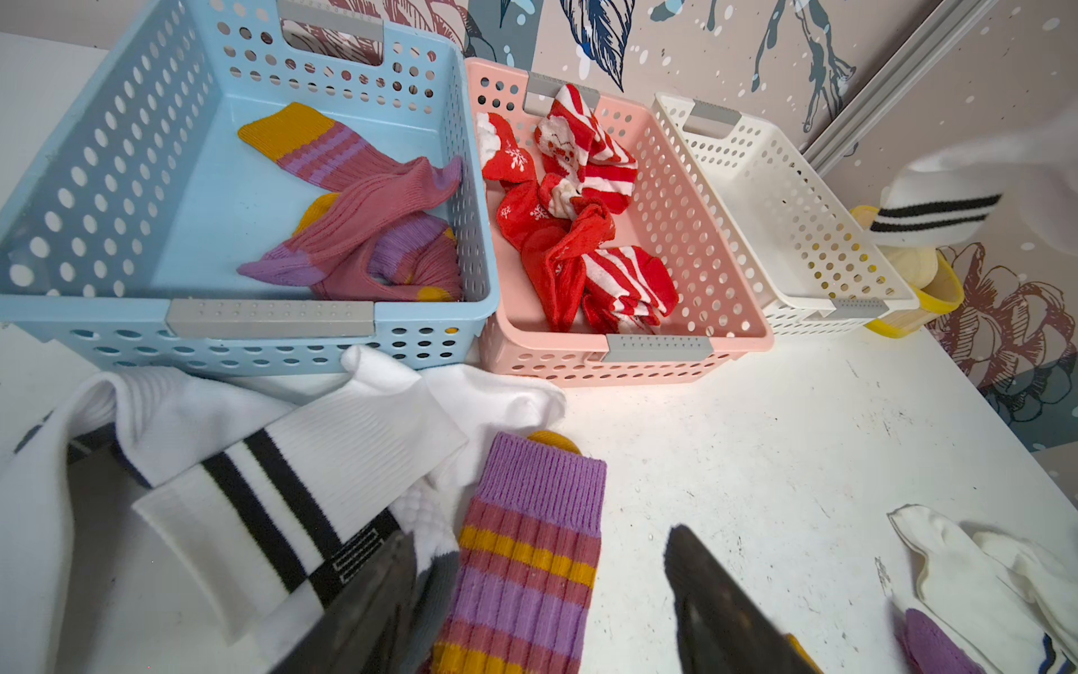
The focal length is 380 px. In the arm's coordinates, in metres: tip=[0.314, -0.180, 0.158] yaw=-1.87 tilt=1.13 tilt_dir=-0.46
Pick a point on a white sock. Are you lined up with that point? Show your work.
White sock: pixel (260, 513)
Where the gripper would land if it went straight down: (459, 584)
Gap right in the picture ~ -0.098 m
Gap up in the picture ~ 0.026 m
Picture right, in the arm's axes = (cos(yaw), sin(yaw)) = (cos(-1.87), sin(-1.87)) = (-0.295, -0.956)
Picture up, in the arm's axes = (-sin(yaw), cos(yaw)) = (0.956, -0.295)
Move = gap right * picture right + gap up * picture up = -0.098 * (-0.295, -0.956) + 0.026 * (0.956, -0.295) = (0.054, 0.086) m
Goal = tip + move = (0.314, -0.180) + (0.054, 0.086) = (0.368, -0.094) m
Distance to move = sqrt(0.054**2 + 0.086**2) = 0.102 m
Lined up (within 0.02 m)? 0.102 >= 0.02, so no
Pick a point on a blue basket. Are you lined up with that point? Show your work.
Blue basket: pixel (144, 204)
Where the gripper would land if it went straight down: (459, 584)
Gap right in the picture ~ -0.218 m
Gap up in the picture ~ 0.182 m
Picture right, in the arm's axes = (cos(yaw), sin(yaw)) = (cos(-1.87), sin(-1.87)) = (-0.295, -0.956)
Picture up, in the arm's axes = (-sin(yaw), cos(yaw)) = (0.956, -0.295)
Move = gap right * picture right + gap up * picture up = -0.218 * (-0.295, -0.956) + 0.182 * (0.956, -0.295) = (0.238, 0.155) m
Goal = tip + move = (0.314, -0.180) + (0.238, 0.155) = (0.552, -0.025) m
Distance to move = sqrt(0.238**2 + 0.155**2) = 0.284 m
Lined up (within 0.02 m)? 0.284 >= 0.02, so no
